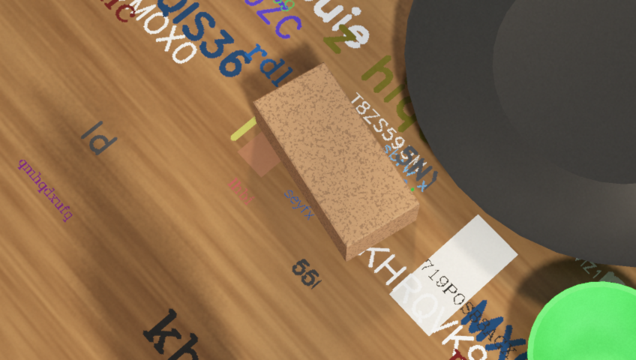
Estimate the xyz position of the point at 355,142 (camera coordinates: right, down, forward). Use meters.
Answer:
(0.021, -0.022, 0.652)

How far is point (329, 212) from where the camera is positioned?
25.14 inches

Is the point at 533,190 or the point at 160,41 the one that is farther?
the point at 160,41

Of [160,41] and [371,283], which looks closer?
[371,283]

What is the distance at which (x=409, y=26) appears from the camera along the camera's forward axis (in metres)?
0.689

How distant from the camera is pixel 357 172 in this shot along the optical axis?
64.6 cm

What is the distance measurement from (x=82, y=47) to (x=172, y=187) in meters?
0.109

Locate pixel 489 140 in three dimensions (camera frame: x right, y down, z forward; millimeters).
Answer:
(101, -23, 676)

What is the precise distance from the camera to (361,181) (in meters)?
0.644

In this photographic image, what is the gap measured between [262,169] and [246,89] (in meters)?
0.053

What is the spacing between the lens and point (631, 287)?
2.153 ft

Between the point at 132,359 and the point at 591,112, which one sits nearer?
the point at 132,359

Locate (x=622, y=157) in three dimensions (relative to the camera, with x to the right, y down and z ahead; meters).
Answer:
(0.180, -0.014, 0.678)

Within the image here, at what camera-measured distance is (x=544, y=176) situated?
67.1 cm

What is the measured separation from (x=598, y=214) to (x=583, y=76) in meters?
0.090

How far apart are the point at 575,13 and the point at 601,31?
0.063 feet

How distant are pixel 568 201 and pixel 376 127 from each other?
12.1 centimetres

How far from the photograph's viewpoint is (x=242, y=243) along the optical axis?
66.7cm

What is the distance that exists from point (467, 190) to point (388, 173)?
0.048 m

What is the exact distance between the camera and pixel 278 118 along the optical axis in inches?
25.87

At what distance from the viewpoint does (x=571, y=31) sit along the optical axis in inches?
27.76
